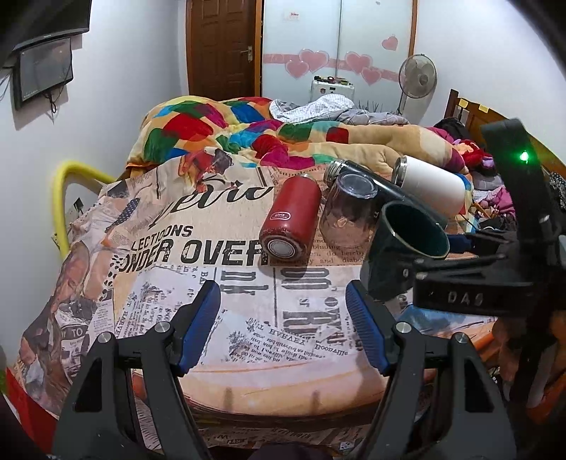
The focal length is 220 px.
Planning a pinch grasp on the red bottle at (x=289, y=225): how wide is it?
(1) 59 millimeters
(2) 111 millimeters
1
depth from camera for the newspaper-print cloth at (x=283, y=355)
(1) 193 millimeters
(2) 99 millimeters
1
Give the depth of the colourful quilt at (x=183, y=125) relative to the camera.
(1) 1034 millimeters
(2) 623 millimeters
2
